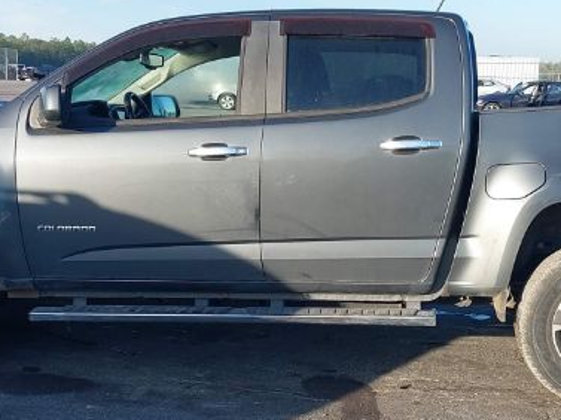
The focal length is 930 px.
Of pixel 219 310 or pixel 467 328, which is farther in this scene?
pixel 467 328

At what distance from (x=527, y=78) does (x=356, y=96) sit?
39.3 metres

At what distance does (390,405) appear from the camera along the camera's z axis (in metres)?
4.93

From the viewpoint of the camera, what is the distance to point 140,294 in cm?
536

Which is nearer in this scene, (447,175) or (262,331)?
(447,175)

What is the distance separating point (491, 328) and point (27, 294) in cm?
311

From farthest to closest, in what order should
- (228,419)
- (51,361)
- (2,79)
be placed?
(2,79)
(51,361)
(228,419)

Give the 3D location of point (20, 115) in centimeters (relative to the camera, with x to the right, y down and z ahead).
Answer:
(-147, -53, 535)

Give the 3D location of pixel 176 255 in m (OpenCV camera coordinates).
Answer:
(-0.58, 0.26, 5.24)

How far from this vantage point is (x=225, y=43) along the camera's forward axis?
5359 millimetres

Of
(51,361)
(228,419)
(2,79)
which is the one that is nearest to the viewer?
(228,419)

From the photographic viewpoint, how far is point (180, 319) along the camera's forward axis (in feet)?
16.9

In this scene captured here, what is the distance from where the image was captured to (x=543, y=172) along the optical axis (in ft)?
16.2

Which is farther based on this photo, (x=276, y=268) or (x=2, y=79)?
(x=2, y=79)

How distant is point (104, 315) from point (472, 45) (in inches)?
101

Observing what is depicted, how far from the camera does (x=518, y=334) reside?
5031 millimetres

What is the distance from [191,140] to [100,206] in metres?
0.63

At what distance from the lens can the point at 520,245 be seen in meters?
5.03

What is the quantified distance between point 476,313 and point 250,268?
4.95ft

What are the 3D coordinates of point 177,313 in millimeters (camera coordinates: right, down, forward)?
(-571, 579, 5214)

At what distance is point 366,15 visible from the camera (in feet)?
17.4

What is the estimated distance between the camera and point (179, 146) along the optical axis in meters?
5.14

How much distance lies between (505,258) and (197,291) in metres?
1.73
